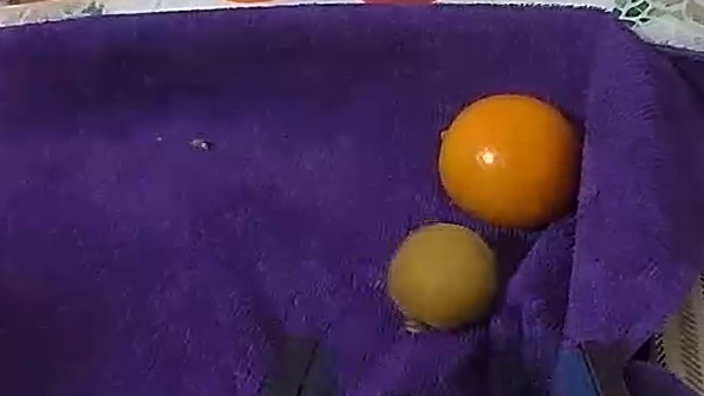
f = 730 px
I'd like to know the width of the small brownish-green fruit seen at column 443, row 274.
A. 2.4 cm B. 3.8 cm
A

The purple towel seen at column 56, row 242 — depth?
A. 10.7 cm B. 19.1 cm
B

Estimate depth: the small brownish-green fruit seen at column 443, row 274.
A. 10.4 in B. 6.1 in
B

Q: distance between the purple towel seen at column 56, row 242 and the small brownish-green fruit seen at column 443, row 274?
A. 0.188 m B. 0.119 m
B

